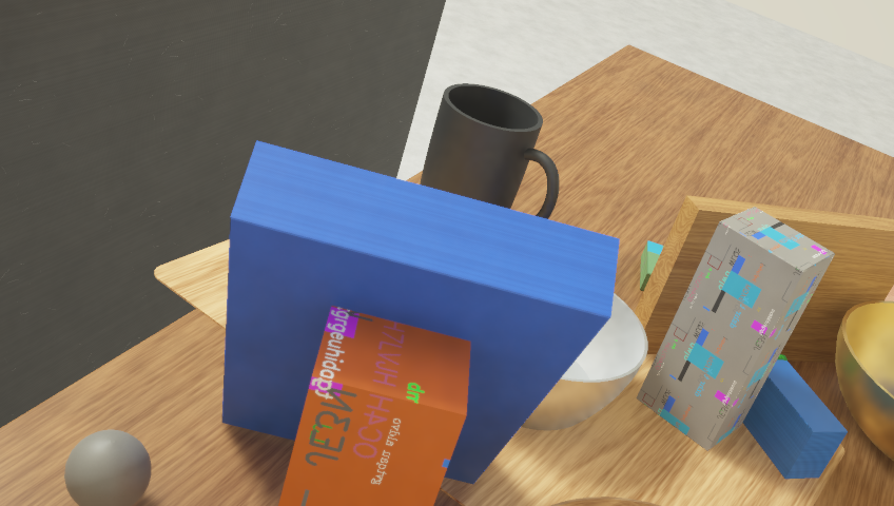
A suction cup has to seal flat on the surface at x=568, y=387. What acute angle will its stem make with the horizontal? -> around 5°
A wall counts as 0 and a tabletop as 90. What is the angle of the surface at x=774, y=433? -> around 0°
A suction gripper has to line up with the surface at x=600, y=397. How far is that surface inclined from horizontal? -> around 78°
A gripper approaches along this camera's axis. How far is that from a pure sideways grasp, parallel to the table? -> around 30°
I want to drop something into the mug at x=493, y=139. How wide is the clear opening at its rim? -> around 0.078 m
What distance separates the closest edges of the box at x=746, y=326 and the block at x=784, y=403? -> around 0.005 m
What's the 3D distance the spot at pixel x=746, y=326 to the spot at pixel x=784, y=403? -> around 0.082 m
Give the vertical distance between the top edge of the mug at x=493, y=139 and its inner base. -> around 0.106 m
